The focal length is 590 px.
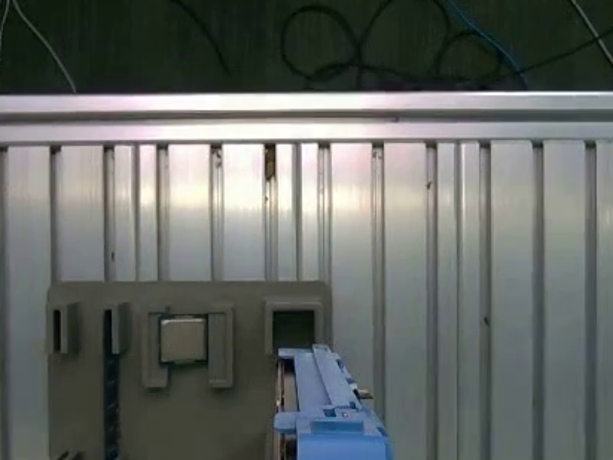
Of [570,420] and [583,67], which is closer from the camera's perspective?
[570,420]

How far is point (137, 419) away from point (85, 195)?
0.556 feet

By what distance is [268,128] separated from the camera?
17.47 inches

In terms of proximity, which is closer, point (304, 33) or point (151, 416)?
point (151, 416)

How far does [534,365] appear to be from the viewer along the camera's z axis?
44.1 cm

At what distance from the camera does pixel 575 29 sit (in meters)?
1.329

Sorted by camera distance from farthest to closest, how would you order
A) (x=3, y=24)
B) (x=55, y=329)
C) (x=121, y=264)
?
(x=3, y=24) → (x=121, y=264) → (x=55, y=329)

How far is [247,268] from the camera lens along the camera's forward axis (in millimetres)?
436

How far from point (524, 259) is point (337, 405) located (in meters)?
0.335

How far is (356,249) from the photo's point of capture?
17.37 inches

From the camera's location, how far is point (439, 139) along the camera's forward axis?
0.448 meters

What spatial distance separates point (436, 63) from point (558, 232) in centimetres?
94.0

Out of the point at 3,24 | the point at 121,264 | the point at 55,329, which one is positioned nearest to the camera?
the point at 55,329

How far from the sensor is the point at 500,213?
0.447 metres

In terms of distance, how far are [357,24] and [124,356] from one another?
1063 millimetres

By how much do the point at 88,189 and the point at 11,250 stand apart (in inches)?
2.90

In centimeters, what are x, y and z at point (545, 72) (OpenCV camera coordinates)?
(51.7, -34.0, 132.0)

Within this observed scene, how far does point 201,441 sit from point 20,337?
0.156 metres

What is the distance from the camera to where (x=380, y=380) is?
1.434 ft

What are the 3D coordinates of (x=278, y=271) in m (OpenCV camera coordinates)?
(-0.021, 0.031, 0.437)

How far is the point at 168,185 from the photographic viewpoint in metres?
0.439

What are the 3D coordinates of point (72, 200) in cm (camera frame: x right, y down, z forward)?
(-17.5, -2.2, 43.6)

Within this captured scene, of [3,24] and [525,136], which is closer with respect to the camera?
[525,136]
